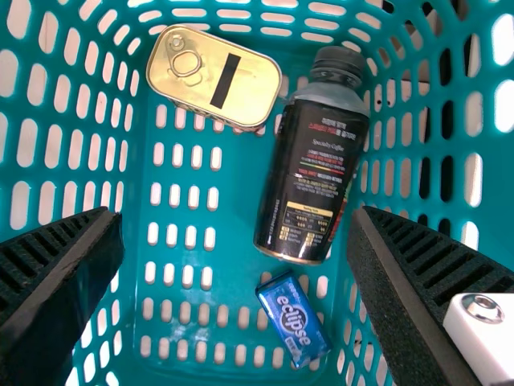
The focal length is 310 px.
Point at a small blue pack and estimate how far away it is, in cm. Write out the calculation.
Location: (295, 319)
Endpoints: (272, 280), (315, 358)
Size in the image = sqrt((315 - 272)**2 + (358 - 280)**2) = 89 px
Actual size ~ 7.8 cm
Depth = focal length * actual size / size in the image = 310 * 7.8 / 89 = 27.2 cm
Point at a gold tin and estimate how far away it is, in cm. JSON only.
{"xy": [181, 76], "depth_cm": 24.1}
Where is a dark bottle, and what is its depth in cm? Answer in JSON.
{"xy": [313, 161], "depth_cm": 22.4}
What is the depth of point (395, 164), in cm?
21.4
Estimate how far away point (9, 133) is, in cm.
15.5
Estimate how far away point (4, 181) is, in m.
0.15
